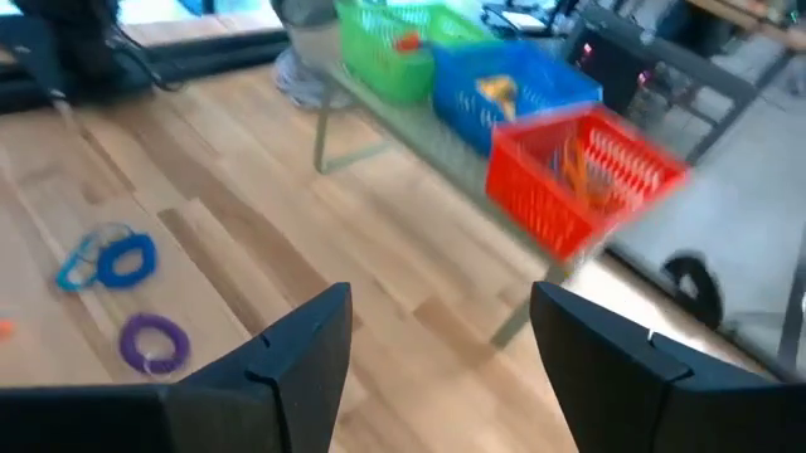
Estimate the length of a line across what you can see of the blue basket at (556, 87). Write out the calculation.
Actual span ≈ 17.5 cm
Edge pixels: (434, 103), (601, 91)
Apparent span = √((601 - 434)² + (103 - 91)²) = 167 px
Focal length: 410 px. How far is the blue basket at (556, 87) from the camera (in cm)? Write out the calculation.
Distance = focal length · actual span / apparent span = 410 · 17.5 / 167 = 43.0 cm
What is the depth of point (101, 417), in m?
0.035
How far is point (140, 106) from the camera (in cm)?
52.4
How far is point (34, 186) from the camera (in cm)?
40.2
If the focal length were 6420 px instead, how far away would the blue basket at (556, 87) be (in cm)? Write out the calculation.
Distance = focal length · actual span / apparent span = 6420 · 17.5 / 167 = 672.8 cm
